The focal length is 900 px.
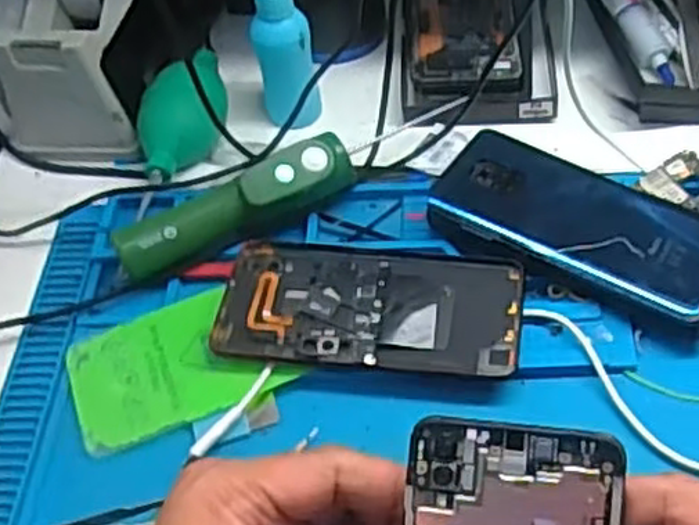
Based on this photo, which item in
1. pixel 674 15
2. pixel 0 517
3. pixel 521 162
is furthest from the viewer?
pixel 674 15

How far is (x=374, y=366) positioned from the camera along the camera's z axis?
458mm

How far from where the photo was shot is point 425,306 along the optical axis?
1.556ft

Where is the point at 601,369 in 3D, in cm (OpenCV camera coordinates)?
(12.8, 5.4, 44.4)

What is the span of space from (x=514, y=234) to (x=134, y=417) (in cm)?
21.4

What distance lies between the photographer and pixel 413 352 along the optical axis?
461 millimetres

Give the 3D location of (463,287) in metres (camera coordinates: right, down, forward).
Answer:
(0.062, 0.013, 0.480)

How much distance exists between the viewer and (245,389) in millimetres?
464

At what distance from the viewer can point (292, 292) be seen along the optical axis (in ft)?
1.60

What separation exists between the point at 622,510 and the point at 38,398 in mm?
314

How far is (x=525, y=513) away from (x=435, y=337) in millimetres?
174

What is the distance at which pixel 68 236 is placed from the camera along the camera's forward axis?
1.814ft

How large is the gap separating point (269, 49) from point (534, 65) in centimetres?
17.5

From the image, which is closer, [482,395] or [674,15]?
[482,395]

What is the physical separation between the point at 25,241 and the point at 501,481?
359mm

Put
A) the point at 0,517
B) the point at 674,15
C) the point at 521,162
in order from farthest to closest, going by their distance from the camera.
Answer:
the point at 674,15 → the point at 521,162 → the point at 0,517

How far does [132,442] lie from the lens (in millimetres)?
458

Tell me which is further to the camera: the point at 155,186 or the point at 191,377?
the point at 155,186

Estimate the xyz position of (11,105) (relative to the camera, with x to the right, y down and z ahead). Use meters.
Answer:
(-0.202, -0.095, 0.579)

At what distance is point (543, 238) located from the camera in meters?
0.47

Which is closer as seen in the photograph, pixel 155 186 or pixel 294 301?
pixel 294 301

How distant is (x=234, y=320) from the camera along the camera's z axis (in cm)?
48.2

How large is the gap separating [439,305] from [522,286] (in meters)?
0.05
